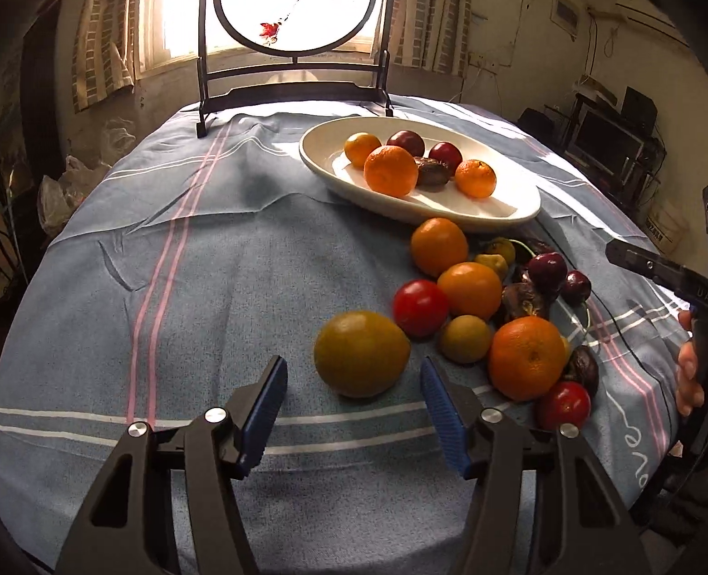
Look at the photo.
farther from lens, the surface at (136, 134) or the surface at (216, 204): The surface at (136, 134).
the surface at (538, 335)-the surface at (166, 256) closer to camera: The surface at (538, 335).
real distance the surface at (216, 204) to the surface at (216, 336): 135 millimeters.
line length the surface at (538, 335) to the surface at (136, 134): 1472 millimeters.
